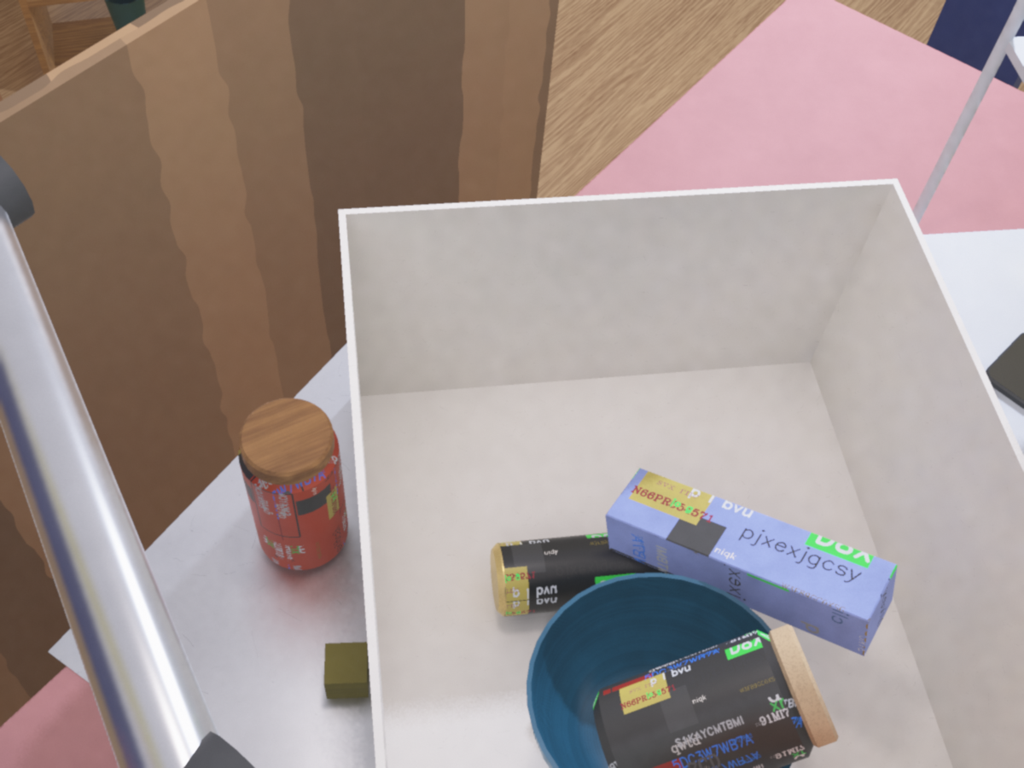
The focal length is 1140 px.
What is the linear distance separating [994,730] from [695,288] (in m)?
0.375

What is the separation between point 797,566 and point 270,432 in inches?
14.06

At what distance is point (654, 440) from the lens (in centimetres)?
93.9

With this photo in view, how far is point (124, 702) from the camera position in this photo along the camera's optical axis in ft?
1.510

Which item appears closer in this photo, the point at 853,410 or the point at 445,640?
the point at 445,640

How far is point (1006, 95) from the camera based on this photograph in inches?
48.31

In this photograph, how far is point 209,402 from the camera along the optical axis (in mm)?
1422

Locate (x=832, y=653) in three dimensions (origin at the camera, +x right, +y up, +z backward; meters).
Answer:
(0.236, -0.199, -0.841)

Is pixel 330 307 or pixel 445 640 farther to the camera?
pixel 330 307

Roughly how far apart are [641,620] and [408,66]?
0.832m

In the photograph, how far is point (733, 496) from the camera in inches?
35.96

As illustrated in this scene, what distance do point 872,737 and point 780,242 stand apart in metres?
0.364

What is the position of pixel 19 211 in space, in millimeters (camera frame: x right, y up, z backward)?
(-293, 103, -678)

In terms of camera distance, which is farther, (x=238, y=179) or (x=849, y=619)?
(x=238, y=179)

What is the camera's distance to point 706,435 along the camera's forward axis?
0.945 meters

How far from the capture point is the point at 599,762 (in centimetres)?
73.9

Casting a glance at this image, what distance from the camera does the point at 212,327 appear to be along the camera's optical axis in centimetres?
133.7

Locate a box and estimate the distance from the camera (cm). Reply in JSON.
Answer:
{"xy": [753, 559], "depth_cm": 74.8}
